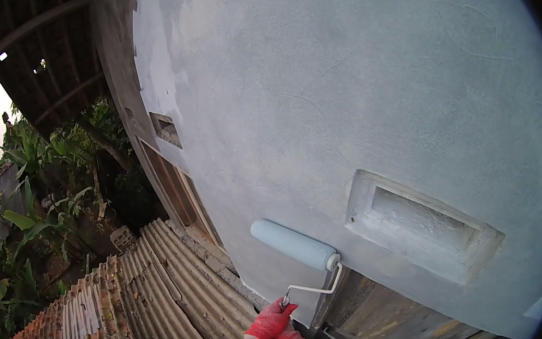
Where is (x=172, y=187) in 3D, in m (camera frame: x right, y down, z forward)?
(-0.852, 0.153, 1.673)

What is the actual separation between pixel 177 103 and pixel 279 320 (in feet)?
2.113

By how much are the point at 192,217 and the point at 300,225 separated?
1729mm

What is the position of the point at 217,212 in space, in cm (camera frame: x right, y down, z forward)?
(-20.9, 17.0, 80.5)

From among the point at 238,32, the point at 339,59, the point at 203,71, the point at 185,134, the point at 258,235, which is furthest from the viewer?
the point at 185,134

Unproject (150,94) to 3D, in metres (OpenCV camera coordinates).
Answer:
(-0.459, -0.297, 0.684)

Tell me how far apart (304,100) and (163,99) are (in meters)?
0.533

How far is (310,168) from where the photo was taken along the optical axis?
34.4cm

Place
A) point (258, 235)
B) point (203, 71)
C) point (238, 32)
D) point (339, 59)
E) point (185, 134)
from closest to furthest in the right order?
point (339, 59) → point (238, 32) → point (203, 71) → point (258, 235) → point (185, 134)

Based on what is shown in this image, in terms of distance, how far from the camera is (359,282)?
0.590m

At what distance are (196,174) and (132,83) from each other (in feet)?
1.922

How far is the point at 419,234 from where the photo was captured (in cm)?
28.4

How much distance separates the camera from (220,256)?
166.3 centimetres

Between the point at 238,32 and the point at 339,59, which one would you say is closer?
the point at 339,59

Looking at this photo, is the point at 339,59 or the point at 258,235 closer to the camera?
the point at 339,59

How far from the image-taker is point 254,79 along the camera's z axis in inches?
12.57

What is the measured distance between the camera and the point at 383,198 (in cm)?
35.4

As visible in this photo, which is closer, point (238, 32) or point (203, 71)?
point (238, 32)

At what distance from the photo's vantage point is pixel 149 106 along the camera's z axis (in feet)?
2.492

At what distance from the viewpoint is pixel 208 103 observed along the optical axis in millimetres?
444

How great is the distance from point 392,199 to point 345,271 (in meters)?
0.247

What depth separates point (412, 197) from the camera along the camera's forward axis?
263 millimetres

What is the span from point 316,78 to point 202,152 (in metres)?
0.435
